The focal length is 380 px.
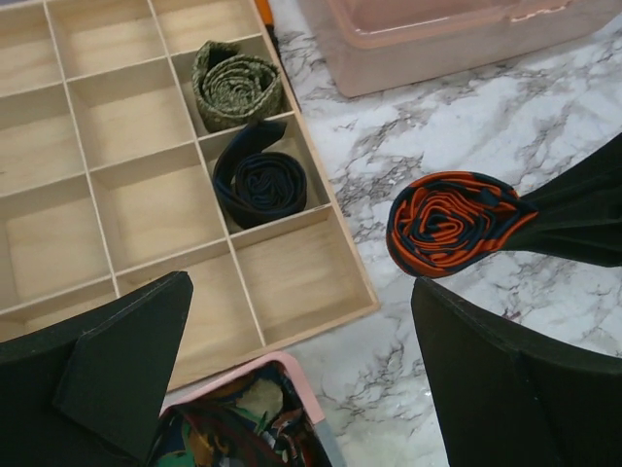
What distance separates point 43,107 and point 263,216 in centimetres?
28.4

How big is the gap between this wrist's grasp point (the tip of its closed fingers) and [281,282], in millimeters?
258

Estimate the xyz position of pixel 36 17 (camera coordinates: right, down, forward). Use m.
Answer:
(-0.317, -0.251, 0.432)

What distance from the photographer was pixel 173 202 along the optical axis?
0.417 m

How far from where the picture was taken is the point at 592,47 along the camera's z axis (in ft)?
1.745

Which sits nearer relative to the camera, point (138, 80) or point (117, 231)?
point (117, 231)

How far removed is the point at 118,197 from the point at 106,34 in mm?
214

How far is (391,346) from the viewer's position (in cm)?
39.9

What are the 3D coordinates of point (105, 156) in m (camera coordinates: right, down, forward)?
(-0.233, -0.092, 0.423)

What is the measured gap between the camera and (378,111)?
475 millimetres

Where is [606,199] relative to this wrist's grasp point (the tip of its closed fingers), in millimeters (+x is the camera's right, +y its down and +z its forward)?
(158, -38, 45)

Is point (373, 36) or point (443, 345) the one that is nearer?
point (443, 345)

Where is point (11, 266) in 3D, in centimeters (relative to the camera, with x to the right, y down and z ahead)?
(-30.7, 2.8, 38.3)

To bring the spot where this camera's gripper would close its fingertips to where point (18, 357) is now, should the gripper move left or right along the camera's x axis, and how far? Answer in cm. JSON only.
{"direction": "left", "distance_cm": 4.7}

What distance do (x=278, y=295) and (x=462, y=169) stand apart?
26.8 cm

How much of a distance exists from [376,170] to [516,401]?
1.307 ft

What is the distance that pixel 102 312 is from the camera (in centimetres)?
10.1

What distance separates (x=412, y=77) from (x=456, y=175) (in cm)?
28.5

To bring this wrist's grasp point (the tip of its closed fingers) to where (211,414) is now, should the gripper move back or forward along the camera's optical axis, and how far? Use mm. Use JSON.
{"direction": "forward", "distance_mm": 136}

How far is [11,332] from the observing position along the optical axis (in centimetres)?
34.9

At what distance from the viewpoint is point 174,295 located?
0.132 meters

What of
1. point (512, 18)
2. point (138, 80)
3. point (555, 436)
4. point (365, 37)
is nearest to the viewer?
point (555, 436)

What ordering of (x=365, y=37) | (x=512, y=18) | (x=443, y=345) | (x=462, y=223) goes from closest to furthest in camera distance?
(x=443, y=345)
(x=462, y=223)
(x=365, y=37)
(x=512, y=18)

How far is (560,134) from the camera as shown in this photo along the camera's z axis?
488 millimetres

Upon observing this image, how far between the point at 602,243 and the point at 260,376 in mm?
269

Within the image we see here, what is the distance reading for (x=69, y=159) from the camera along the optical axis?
0.420 metres

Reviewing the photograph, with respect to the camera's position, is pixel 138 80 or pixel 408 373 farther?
pixel 138 80
